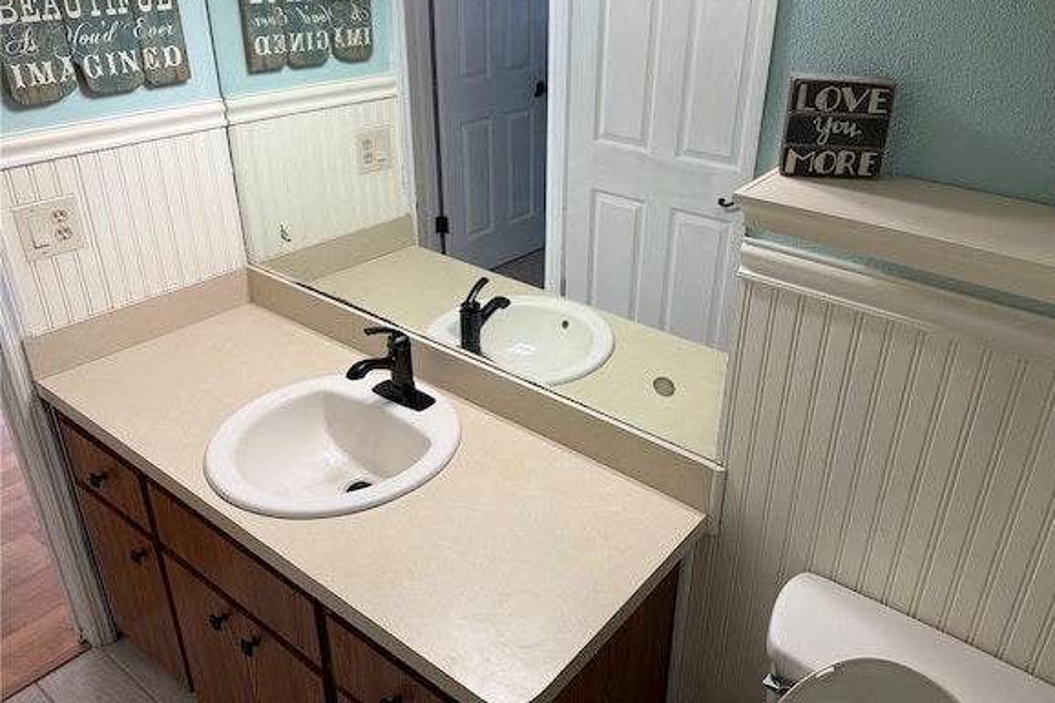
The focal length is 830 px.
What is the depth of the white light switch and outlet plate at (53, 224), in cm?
157.1
